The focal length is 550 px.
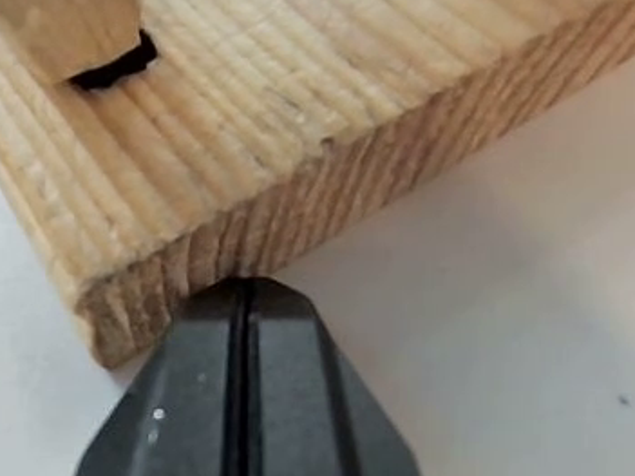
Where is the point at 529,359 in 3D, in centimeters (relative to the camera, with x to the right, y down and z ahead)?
(3.6, 2.1, 9.8)

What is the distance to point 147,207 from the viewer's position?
7.7 centimetres

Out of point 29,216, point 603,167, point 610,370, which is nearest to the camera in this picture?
point 29,216

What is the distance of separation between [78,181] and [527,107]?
8.8 centimetres

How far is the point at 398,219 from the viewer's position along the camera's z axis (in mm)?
108

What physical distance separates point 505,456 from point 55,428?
0.072m

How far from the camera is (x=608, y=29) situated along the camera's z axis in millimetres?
115

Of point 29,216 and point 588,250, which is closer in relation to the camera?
point 29,216

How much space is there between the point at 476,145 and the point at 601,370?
4.8 cm

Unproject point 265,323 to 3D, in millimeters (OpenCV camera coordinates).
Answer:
(-8, 13, 80)

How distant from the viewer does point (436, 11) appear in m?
0.103

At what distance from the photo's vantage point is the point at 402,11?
10.3cm

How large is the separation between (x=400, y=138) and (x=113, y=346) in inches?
2.30

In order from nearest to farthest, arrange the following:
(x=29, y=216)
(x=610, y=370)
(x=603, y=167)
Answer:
1. (x=29, y=216)
2. (x=610, y=370)
3. (x=603, y=167)

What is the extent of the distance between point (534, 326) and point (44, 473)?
0.085 meters

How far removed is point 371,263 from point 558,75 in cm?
5.3

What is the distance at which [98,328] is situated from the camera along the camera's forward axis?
79 mm

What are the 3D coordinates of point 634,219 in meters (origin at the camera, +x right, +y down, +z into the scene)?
(0.061, -0.003, 0.114)

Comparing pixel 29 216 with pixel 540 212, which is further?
pixel 540 212

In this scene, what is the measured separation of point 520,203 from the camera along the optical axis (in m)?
0.114

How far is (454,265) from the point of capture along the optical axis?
4.17 inches

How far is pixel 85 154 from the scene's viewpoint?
8.2cm
